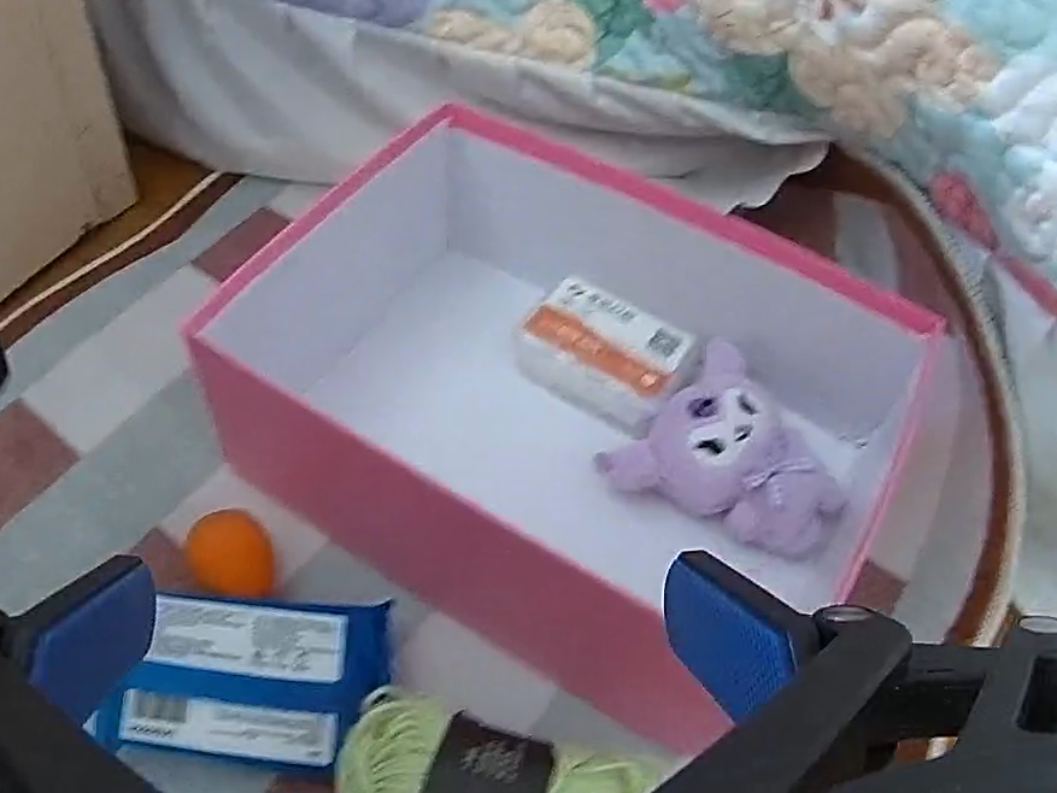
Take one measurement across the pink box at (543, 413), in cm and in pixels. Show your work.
Real size ≈ 22.9 cm
Opposite edges: (430, 603), (676, 193)
Apparent size = √((676 - 430)² + (603 - 193)²) = 478 px
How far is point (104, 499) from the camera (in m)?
0.45
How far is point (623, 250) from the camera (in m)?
0.46
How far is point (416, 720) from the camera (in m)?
0.31
